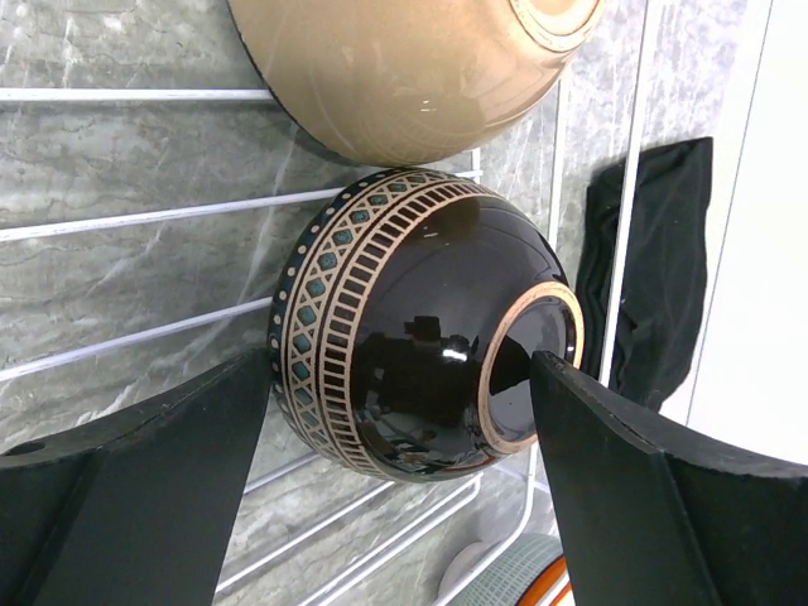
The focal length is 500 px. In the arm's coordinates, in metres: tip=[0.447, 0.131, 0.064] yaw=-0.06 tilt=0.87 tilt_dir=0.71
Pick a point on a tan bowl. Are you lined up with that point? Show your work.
Tan bowl: pixel (404, 65)
Going straight down, the gripper lands at: (396, 362)
Gap right in the image ≈ -0.001 m
Gap up in the image ≈ 0.081 m
Image right, in the arm's axes = (cos(yaw), sin(yaw)) = (cos(-0.06), sin(-0.06)) = (0.998, -0.060)
Image up, in the arm's axes = (-sin(yaw), cos(yaw)) = (0.060, 0.998)
Move = gap right × image right + gap up × image up = -0.001 × (0.998, -0.060) + 0.081 × (0.060, 0.998) = (0.004, 0.081) m
Goal = tip + move = (0.447, 0.131) + (0.004, 0.081) = (0.451, 0.212) m
Length of the move = √(0.004² + 0.081²) = 0.081 m
Lined up (within 0.02 m)? 0.081 ≥ 0.02, so no
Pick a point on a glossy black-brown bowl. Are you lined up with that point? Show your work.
Glossy black-brown bowl: pixel (417, 342)
Going straight down, the gripper lands at: (396, 362)
Gap right in the image ≈ -0.007 m (measured in the arm's xy plane; from this camera angle, the point appears right of the landing spot)
Gap up in the image ≈ 0.014 m
Image right, in the arm's axes = (cos(yaw), sin(yaw)) = (cos(-0.06), sin(-0.06)) = (0.998, -0.060)
Image up, in the arm's axes = (-sin(yaw), cos(yaw)) = (0.060, 0.998)
Move = gap right × image right + gap up × image up = -0.007 × (0.998, -0.060) + 0.014 × (0.060, 0.998) = (-0.006, 0.014) m
Goal = tip + move = (0.447, 0.131) + (-0.006, 0.014) = (0.441, 0.145) m
Length of the move = √((-0.006)² + 0.014²) = 0.015 m
Lined up (within 0.02 m)? 0.015 < 0.02, so yes
